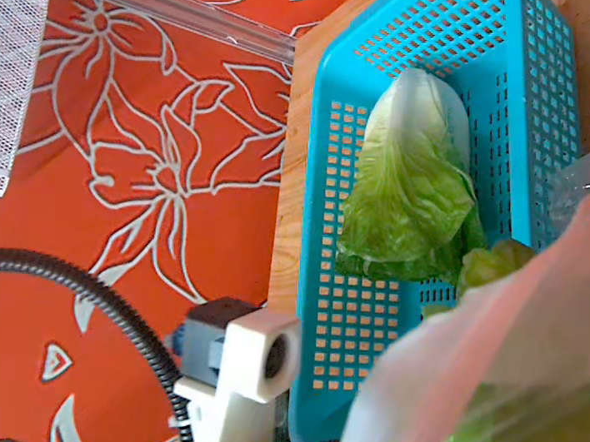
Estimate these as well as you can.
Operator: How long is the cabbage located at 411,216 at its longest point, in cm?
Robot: 16.5 cm
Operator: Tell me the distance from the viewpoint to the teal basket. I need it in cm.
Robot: 46.7 cm
